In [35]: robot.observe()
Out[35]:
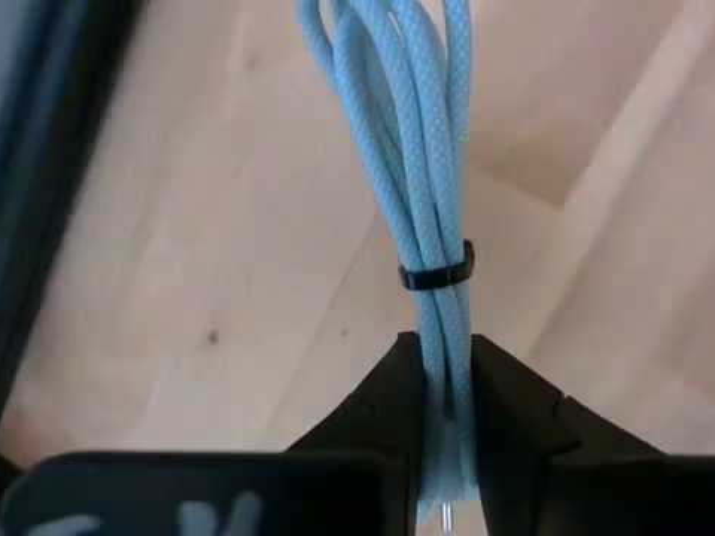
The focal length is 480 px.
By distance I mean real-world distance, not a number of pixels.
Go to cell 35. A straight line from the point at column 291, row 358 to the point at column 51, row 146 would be 0.102 metres long.
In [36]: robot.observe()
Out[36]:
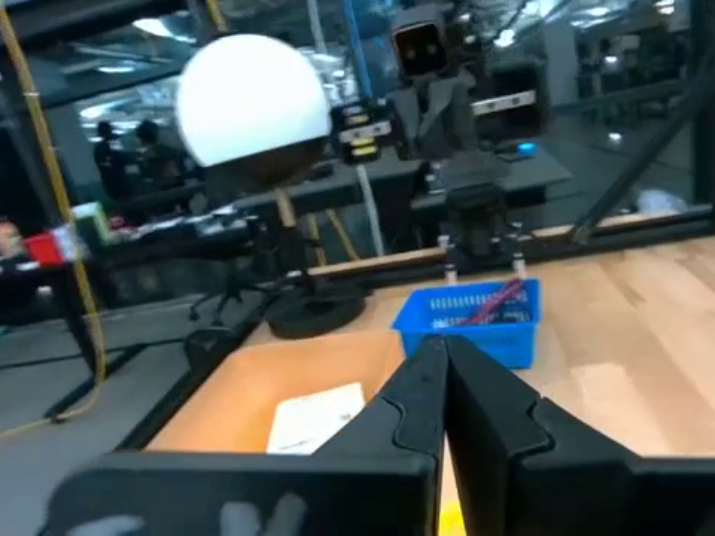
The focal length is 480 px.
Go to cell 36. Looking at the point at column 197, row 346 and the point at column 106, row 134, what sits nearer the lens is the point at column 197, row 346.
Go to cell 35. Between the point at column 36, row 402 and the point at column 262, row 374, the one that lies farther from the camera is the point at column 36, row 402.
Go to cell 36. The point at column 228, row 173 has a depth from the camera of 0.656 metres.
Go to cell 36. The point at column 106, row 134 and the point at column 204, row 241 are 1.961 metres apart.
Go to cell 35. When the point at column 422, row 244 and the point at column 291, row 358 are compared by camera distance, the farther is the point at column 291, row 358.
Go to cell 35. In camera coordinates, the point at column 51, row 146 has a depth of 0.162 metres.
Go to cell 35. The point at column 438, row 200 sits 0.077 metres from the camera.
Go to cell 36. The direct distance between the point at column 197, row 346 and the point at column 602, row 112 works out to 3.051 metres.
